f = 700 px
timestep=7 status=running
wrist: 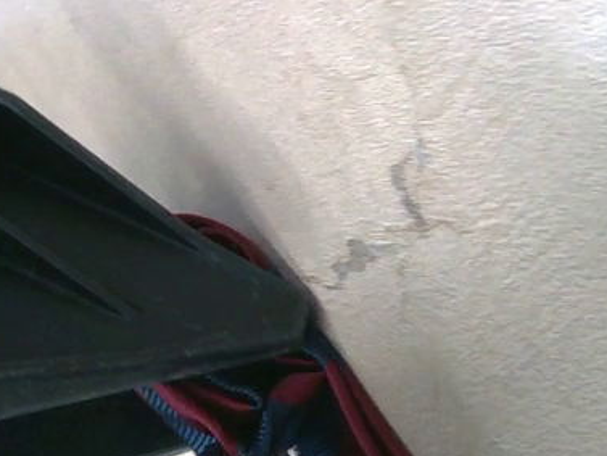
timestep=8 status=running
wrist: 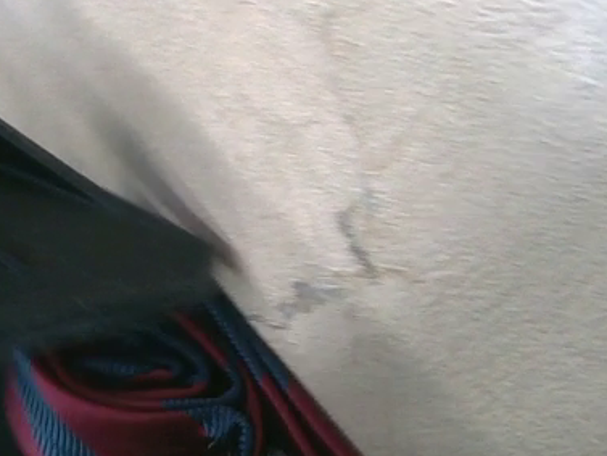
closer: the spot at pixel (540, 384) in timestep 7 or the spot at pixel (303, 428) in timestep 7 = spot at pixel (540, 384) in timestep 7
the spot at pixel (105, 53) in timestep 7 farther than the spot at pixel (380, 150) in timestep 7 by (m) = 0.078
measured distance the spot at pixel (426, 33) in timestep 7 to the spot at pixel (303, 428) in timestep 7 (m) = 0.087
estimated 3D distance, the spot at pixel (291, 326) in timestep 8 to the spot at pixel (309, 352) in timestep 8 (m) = 0.006
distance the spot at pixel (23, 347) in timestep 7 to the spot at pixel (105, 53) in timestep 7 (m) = 0.105
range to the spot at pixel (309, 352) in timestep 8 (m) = 0.136
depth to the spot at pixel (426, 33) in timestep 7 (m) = 0.105
